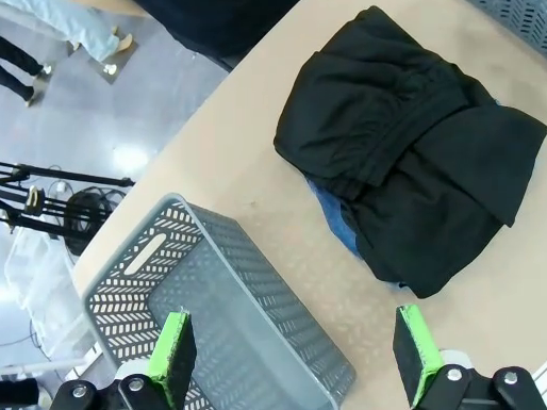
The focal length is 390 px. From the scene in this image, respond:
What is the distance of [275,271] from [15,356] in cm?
264.4

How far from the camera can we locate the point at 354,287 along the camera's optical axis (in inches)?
17.80

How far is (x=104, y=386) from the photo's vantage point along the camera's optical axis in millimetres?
1701

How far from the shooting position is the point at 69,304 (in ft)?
6.035

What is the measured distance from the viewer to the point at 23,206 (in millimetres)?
1210

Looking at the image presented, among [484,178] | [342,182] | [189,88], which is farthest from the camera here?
[189,88]

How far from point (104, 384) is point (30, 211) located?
1.078 m

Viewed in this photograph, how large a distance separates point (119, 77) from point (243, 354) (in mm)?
1959

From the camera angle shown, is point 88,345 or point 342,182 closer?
point 342,182

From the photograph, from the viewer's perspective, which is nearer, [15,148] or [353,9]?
[353,9]

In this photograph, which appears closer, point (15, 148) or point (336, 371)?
point (336, 371)

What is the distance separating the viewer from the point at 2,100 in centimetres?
270.2

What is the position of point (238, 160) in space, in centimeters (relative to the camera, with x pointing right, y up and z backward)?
(-4.9, 6.3, -54.5)

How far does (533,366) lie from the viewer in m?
0.346

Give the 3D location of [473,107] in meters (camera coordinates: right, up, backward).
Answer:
(0.209, 0.102, -0.359)

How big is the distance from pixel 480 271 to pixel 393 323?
0.119 metres

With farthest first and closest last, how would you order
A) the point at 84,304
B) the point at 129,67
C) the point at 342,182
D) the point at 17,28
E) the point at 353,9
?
the point at 17,28 → the point at 129,67 → the point at 353,9 → the point at 84,304 → the point at 342,182

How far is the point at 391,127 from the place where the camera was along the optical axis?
1.265 ft

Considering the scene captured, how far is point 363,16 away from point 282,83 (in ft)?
0.564

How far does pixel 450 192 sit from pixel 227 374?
37.5cm

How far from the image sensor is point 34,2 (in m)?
1.355

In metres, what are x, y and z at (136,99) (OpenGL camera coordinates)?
(-0.727, 0.553, -1.902)

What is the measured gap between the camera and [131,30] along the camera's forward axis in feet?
6.700
